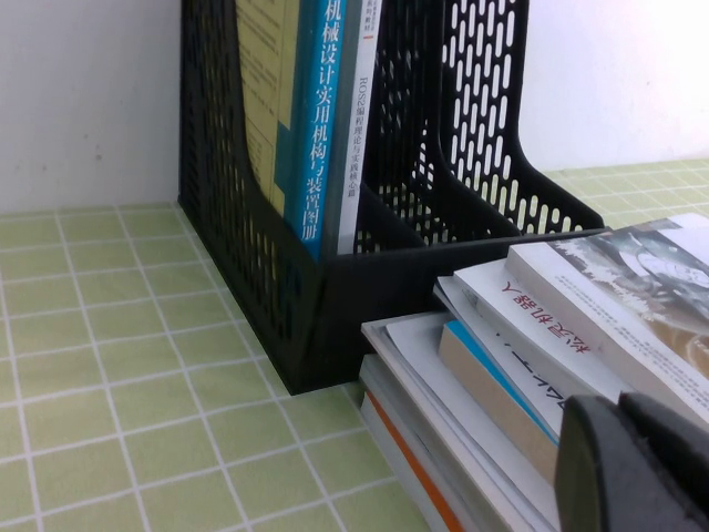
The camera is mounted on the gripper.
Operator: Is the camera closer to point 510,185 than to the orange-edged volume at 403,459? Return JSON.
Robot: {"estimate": false}
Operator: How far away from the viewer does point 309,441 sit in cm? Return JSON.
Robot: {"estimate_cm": 42.3}
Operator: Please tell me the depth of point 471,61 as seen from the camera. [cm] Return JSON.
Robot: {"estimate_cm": 61.6}
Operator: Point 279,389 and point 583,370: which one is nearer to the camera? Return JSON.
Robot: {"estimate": "point 583,370"}
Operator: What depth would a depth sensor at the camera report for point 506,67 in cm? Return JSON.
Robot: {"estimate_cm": 58.2}
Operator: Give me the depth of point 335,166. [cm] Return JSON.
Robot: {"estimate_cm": 40.8}
